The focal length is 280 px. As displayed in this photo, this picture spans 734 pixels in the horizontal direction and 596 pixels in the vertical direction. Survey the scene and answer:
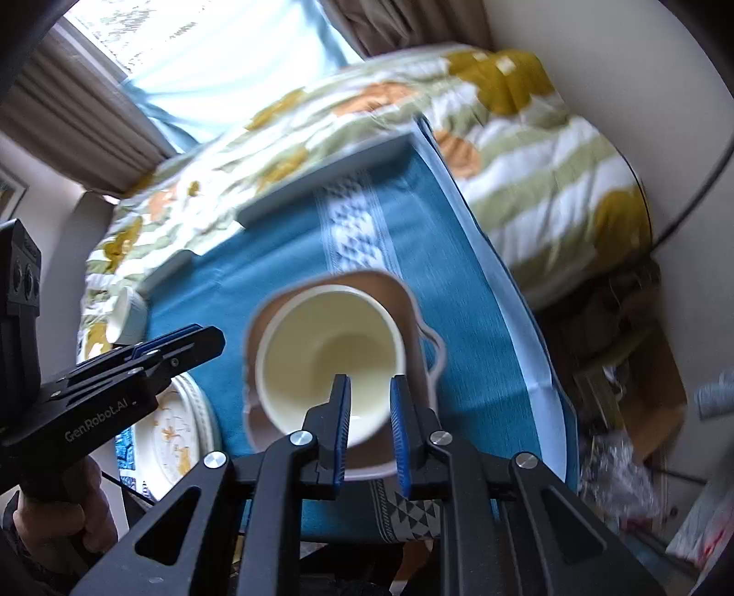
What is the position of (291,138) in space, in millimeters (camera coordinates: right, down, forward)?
(-234, -538, 724)

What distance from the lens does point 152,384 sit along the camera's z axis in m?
0.09

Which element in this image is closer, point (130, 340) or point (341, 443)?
point (341, 443)

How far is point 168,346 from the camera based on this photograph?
13.8 cm

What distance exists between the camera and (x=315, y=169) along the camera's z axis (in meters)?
0.31

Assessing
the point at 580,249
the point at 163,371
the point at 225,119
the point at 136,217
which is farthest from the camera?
the point at 225,119

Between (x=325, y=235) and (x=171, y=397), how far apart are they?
0.944 feet

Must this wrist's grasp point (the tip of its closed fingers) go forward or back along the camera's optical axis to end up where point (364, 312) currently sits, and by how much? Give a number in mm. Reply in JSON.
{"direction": "forward", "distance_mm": 65}

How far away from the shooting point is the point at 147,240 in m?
0.83

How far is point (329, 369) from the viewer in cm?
21.4

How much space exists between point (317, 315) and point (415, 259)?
0.374ft

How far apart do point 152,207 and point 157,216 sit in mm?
102

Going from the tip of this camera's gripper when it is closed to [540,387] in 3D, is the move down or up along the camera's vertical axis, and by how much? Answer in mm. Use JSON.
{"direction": "down", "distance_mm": 21}

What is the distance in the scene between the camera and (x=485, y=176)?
472 mm

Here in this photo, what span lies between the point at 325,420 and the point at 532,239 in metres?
0.48

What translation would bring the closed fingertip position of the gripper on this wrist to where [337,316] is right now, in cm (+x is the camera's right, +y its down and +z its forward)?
(-2.3, -3.4, 7.5)

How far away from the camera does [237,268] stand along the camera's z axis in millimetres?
345

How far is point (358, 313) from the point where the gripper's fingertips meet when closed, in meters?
0.08

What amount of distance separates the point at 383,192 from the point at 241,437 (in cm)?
31.7

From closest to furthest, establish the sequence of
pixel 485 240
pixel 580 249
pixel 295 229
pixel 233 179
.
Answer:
pixel 485 240, pixel 295 229, pixel 580 249, pixel 233 179

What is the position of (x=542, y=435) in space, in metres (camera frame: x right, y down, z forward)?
(0.136, 0.096, 0.173)

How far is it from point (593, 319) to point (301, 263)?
740mm

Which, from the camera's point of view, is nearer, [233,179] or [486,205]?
[486,205]

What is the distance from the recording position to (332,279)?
211mm

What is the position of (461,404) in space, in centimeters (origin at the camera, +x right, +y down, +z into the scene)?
(7.4, 7.2, 20.7)

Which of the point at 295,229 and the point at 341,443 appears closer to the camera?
the point at 341,443

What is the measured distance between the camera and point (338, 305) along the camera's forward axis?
0.653 ft
